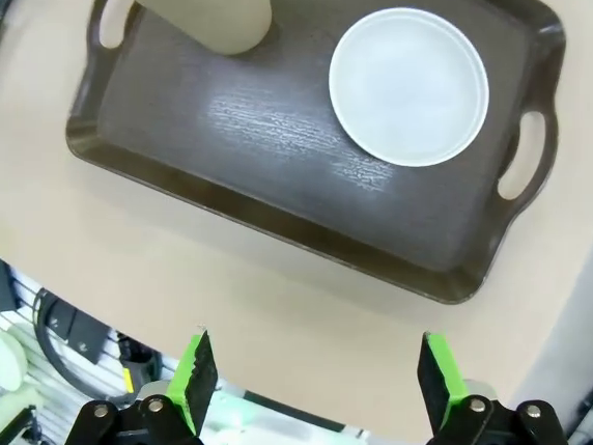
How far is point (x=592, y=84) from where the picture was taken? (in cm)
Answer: around 27 cm
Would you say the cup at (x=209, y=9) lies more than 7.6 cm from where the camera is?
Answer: yes
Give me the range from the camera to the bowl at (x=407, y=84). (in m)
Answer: around 0.28 m
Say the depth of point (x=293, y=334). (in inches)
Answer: around 13 in
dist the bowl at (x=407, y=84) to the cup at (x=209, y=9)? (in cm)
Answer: around 17 cm
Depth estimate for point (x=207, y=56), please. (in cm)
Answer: around 29 cm
